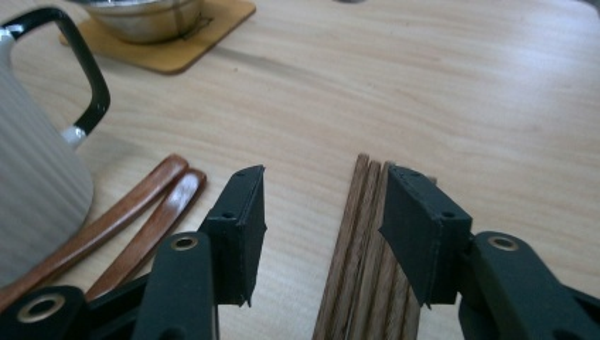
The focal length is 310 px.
Prompt: What distance is there between pixel (418, 74) and pixel (75, 220)? In millimetres, please.
Response: 250

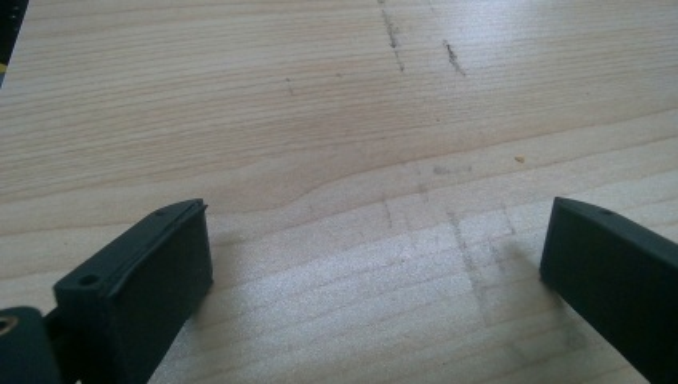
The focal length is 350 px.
Prompt: What distance is there between pixel (240, 338) and pixel (494, 162)? In millimetres, please.
Response: 93

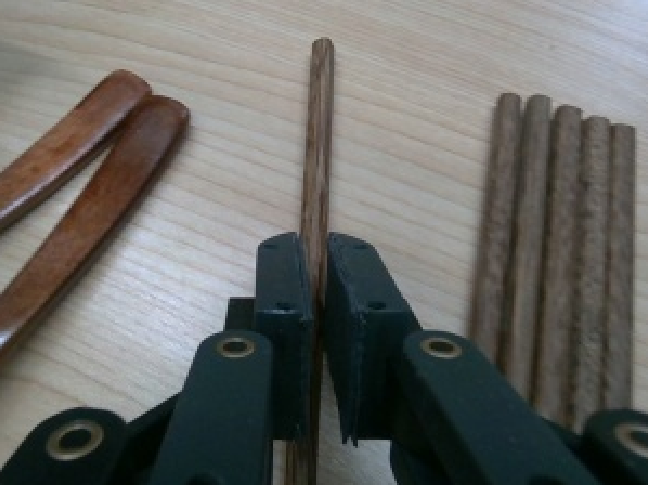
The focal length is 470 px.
Prompt: What distance is there between pixel (274, 55) and pixel (584, 100)? In millimetres, please.
Response: 103

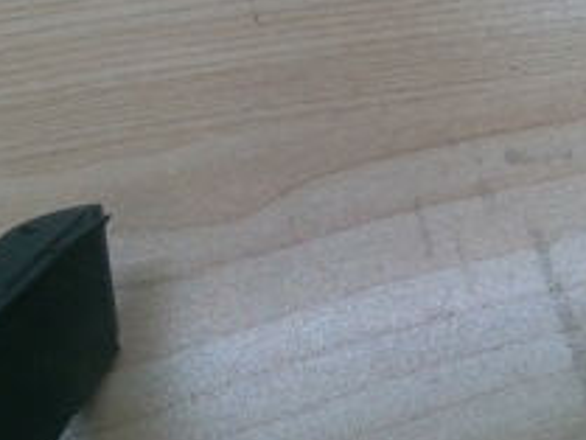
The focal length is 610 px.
Prompt: What distance is there between pixel (147, 396) and pixel (486, 320)? In millimetres, please.
Response: 55

